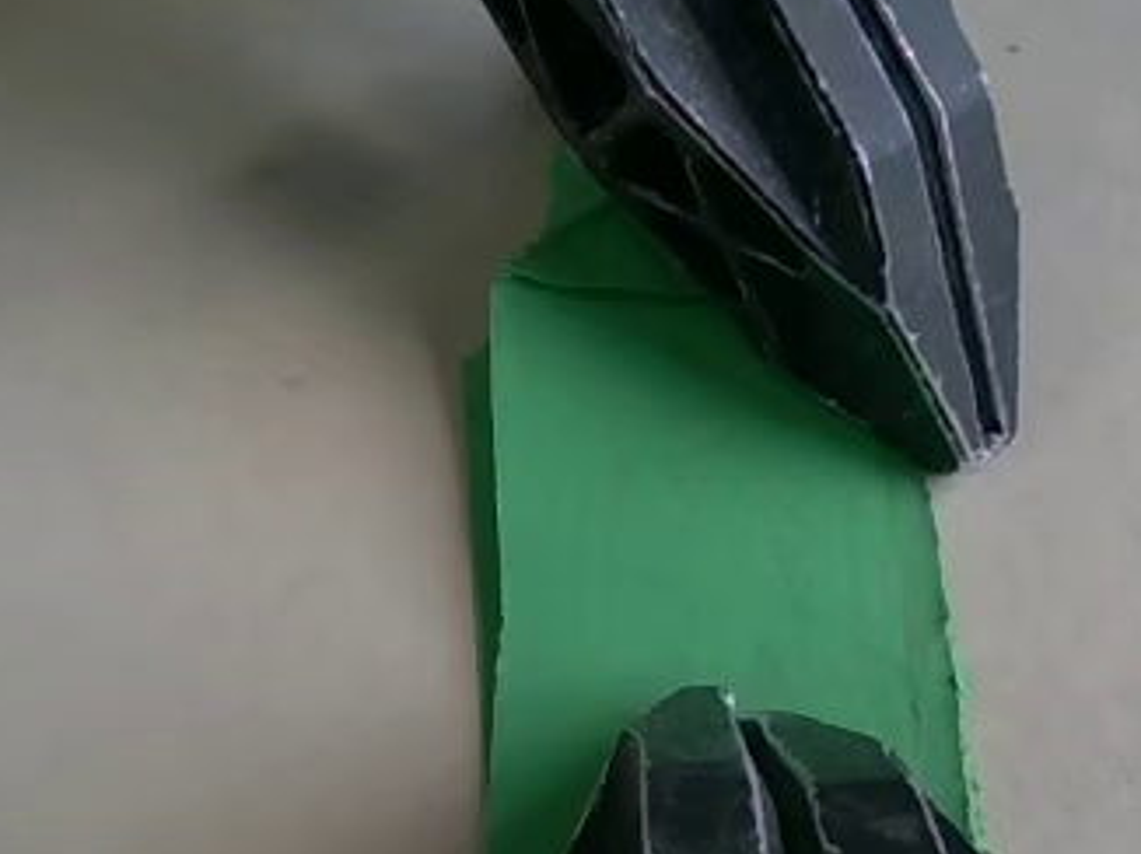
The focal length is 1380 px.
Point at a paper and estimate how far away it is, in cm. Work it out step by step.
Pixel: (687, 502)
Edges: (485, 631), (954, 629)
Size in pixels = sqrt((954 - 485)**2 + (631 - 629)**2) = 469 px
Physical size ~ 3.9 cm
Distance from the camera = focal length * physical size / size in pixels = 1380 * 3.9 / 469 = 11.5 cm
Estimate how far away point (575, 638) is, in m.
0.11
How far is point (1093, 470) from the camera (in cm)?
11.5
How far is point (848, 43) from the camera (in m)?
0.10
